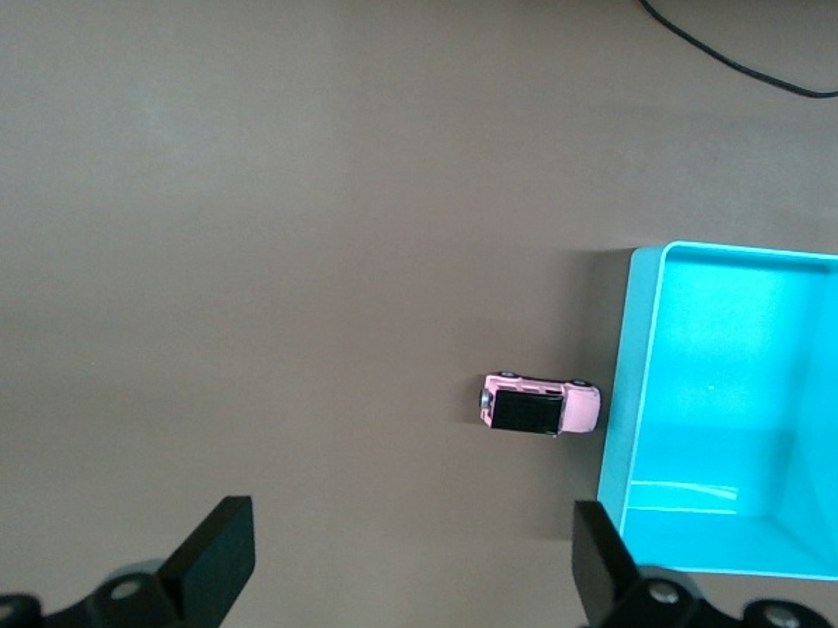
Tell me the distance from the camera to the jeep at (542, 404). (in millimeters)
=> 557 millimeters
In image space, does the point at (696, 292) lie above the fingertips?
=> yes
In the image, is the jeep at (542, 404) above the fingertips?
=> yes
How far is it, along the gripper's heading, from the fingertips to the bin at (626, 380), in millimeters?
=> 378 millimeters
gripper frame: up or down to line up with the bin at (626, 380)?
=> down
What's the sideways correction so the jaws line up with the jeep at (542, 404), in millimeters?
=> right 105 millimeters
